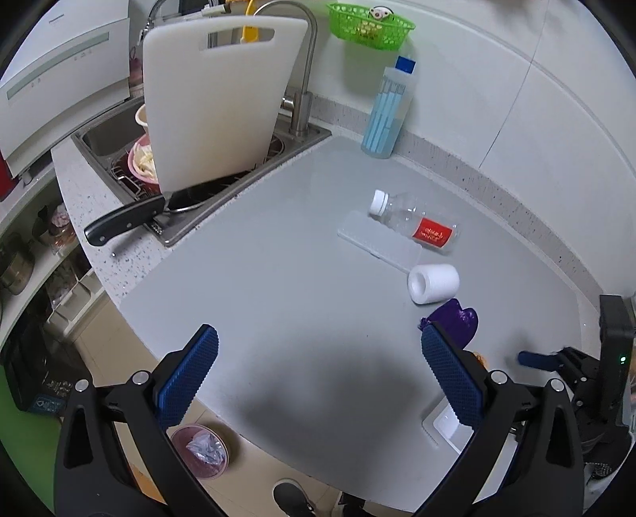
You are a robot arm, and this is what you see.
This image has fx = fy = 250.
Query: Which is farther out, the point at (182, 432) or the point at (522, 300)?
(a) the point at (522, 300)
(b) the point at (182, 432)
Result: (b) the point at (182, 432)
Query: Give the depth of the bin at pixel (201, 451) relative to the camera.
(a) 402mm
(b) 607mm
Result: (b) 607mm
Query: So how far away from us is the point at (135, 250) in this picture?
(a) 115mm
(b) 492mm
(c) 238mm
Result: (c) 238mm
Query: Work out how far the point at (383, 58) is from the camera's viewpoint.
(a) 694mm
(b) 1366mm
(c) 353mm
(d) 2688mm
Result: (c) 353mm
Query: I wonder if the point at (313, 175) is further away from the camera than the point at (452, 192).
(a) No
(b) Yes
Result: (a) No
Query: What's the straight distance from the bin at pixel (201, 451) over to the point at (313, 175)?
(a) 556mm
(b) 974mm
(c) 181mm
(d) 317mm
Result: (b) 974mm
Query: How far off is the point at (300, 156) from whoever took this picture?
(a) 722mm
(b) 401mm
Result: (b) 401mm
